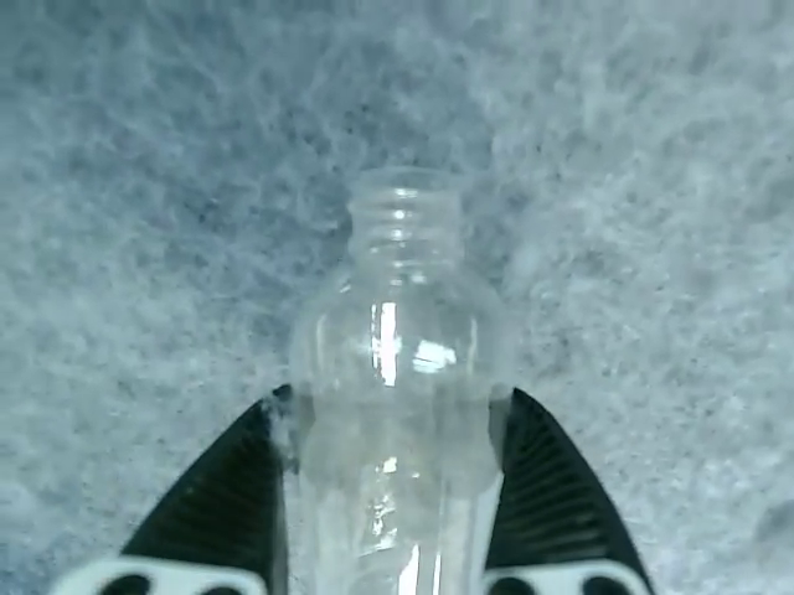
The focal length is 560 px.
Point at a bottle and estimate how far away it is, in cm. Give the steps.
Pixel: (398, 350)
Edges: (290, 381), (503, 381)
Apparent size = 503 - 290 = 213 px
Actual size ≈ 4.8 cm
Depth = focal length · actual size / apparent size = 560 · 4.8 / 213 = 12.6 cm
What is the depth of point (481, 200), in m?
0.108
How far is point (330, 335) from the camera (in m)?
0.118
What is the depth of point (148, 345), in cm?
13.2
